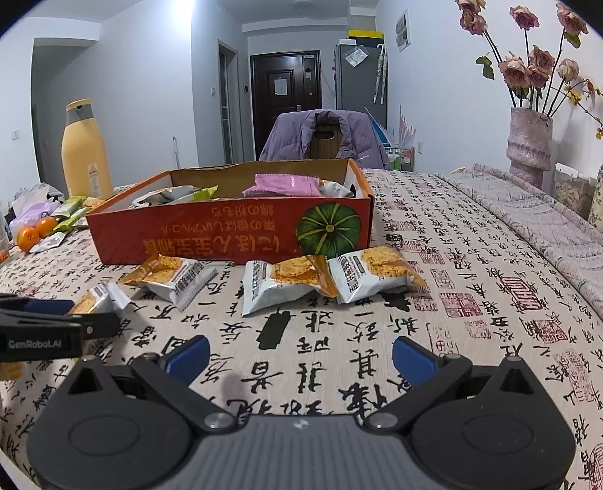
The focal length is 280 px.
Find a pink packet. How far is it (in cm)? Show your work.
Pixel: (268, 184)
Opposite edges: (254, 185), (319, 185)
Apparent size = 319 - 254 = 65 px
Real size ≈ 6.5 cm
Depth = focal length × real size / apparent size = 280 × 6.5 / 65 = 28.0 cm
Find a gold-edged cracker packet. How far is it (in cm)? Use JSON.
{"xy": [176, 279], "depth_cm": 22.6}
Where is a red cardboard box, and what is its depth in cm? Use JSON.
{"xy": [237, 228], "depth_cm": 25.3}
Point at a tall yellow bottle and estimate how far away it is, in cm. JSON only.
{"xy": [82, 152], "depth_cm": 50.7}
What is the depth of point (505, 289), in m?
0.222
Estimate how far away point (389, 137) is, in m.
2.554
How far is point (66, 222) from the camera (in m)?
0.417
